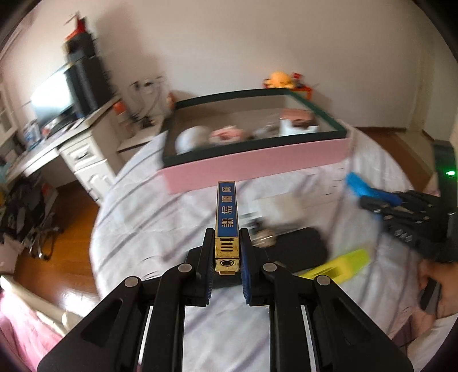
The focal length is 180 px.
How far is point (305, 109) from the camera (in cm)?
31.2
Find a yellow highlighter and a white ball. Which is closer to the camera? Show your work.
Yellow highlighter: at (342, 267), depth ≈ 12.5 cm
White ball: at (196, 137), depth ≈ 21.9 cm
Depths: 12.5 < 21.9
Closer: yellow highlighter
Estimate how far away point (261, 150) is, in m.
0.213
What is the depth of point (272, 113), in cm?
38.0
